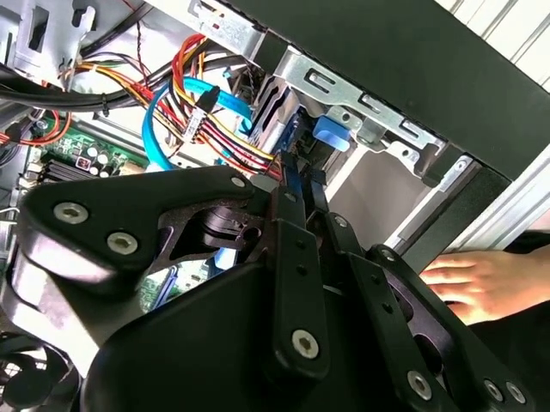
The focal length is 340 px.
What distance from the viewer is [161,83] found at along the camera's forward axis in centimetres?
22.6

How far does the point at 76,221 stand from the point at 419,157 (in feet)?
0.479

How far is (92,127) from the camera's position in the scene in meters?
0.292

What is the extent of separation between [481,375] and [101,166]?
0.305 meters

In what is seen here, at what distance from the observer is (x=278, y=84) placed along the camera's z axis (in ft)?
0.694

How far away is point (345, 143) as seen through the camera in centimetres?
15.1

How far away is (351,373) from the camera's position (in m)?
0.072

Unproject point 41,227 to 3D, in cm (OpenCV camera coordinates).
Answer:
(-4.4, 0.5, 6.4)

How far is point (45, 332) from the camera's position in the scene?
73 mm

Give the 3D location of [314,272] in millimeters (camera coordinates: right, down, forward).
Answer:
(10, 17, 85)

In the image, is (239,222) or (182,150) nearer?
(239,222)

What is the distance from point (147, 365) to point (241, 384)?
17 millimetres

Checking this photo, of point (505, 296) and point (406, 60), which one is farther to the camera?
point (505, 296)

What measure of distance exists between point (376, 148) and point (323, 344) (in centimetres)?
11.5

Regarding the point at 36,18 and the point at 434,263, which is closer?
the point at 36,18

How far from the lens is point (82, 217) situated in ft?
0.232

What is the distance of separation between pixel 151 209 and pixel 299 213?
49mm

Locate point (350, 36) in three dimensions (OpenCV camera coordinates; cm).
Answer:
(2.7, -5.9, 11.9)

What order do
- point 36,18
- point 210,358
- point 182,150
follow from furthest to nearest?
point 182,150 → point 36,18 → point 210,358

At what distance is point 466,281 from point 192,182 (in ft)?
1.323

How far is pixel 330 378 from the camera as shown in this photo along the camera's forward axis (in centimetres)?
6.9

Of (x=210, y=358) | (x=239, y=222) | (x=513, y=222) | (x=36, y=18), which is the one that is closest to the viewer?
(x=210, y=358)

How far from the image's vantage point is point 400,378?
0.067m
